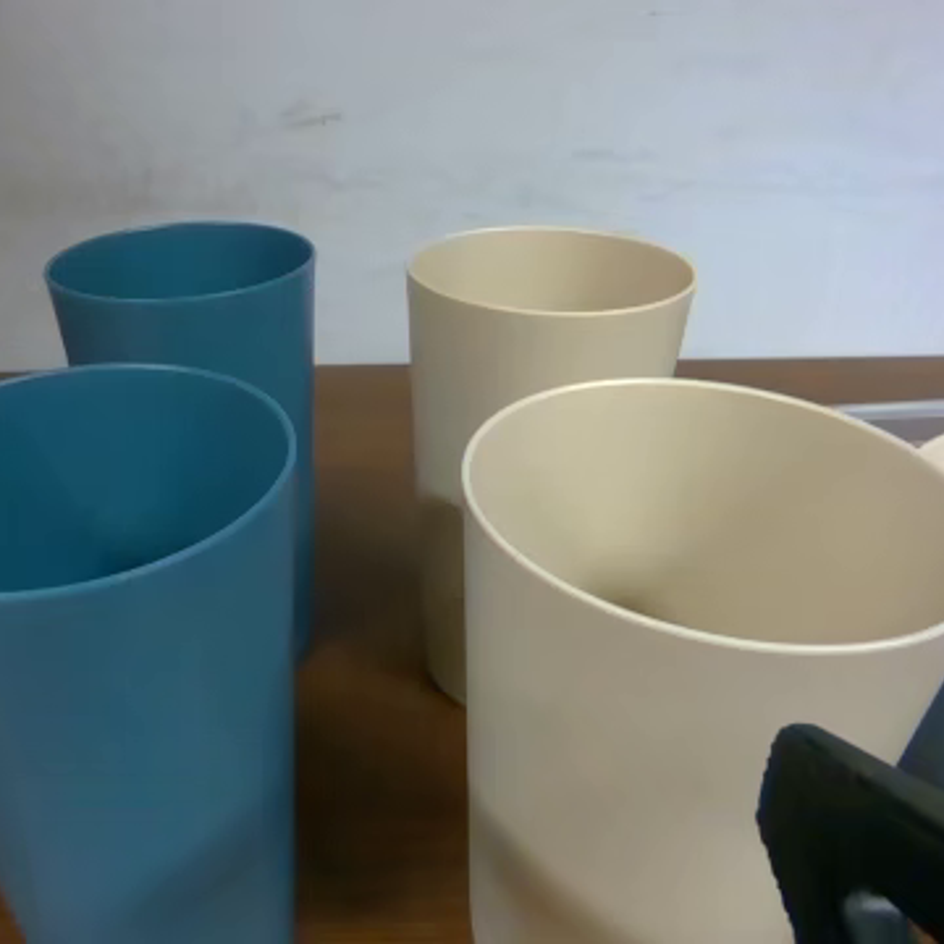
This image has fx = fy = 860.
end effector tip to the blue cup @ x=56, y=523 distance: 13.8 cm
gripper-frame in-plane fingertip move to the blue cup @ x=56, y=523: 7.5 cm left; 3.1 cm down
